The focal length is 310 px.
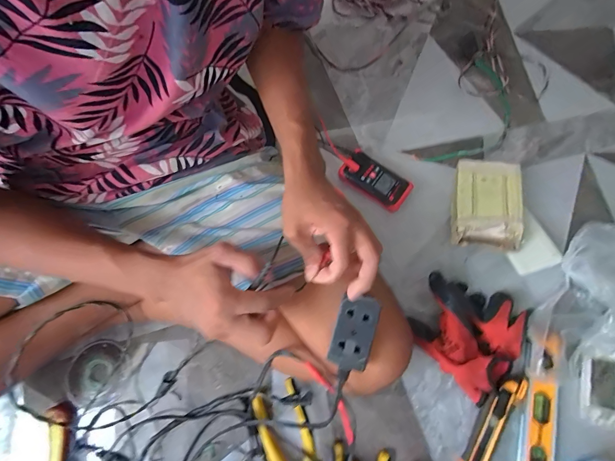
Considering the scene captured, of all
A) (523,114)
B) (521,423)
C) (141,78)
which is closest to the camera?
(141,78)

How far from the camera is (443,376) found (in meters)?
0.446

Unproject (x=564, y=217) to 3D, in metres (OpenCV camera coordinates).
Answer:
(0.412, -0.021, 0.478)

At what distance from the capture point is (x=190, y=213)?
40.2 centimetres

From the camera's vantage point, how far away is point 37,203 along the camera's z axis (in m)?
0.353

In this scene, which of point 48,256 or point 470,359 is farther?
point 470,359

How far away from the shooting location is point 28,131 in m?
0.315

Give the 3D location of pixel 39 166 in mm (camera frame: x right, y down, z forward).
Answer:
(-308, -75, 372)

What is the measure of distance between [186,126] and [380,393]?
458mm

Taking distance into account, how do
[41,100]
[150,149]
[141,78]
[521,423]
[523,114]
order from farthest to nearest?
[523,114] > [521,423] > [150,149] > [141,78] > [41,100]

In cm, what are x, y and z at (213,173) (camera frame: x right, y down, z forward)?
(-11.8, -7.3, 39.8)

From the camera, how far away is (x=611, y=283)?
1.273ft

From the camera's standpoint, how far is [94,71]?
0.245 meters

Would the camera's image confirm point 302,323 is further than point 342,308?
Yes

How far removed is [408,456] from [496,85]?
2.105 ft

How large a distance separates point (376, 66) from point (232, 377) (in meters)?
0.624

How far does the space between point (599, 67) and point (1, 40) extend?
847mm

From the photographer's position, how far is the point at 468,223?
457 millimetres

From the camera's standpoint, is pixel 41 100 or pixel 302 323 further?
pixel 302 323

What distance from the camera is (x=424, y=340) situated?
45.7 centimetres

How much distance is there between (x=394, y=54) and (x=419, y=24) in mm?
77

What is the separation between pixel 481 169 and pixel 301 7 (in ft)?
1.160

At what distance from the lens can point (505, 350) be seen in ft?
1.354
